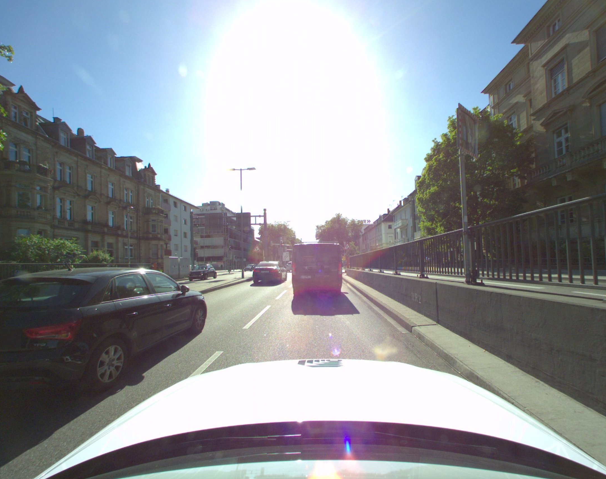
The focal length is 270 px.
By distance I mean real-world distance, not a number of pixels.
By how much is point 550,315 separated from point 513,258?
1.23 metres

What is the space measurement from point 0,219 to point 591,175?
4266 centimetres

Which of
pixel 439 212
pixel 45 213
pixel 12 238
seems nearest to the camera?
pixel 439 212

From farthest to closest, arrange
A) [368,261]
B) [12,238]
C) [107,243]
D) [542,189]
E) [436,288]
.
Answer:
1. [107,243]
2. [12,238]
3. [542,189]
4. [368,261]
5. [436,288]

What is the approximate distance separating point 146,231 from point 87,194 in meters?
10.5

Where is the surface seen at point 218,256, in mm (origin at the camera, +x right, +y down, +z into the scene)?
(-24604, 5170, 80828)

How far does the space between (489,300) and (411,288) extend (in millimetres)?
3261

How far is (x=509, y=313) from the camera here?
3.18 meters

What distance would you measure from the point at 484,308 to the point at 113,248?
44019 millimetres

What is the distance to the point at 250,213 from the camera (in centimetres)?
3228

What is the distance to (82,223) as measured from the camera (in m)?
33.2

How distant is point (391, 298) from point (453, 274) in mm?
3518

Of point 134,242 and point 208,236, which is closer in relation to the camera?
point 134,242

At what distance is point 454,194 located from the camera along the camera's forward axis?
70.0 ft

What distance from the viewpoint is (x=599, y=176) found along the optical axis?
1405 centimetres

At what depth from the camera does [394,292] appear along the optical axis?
8395 mm

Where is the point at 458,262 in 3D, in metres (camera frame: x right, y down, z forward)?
(3.06, 0.45, 5.15)

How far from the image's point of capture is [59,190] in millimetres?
30466

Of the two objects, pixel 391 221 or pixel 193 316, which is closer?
pixel 193 316

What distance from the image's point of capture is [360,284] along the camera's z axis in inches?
565

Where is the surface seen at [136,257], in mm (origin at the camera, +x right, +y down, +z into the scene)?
(-24950, 2760, 42276)

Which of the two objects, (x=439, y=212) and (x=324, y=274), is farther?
(x=439, y=212)

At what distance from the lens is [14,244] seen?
77.6 ft
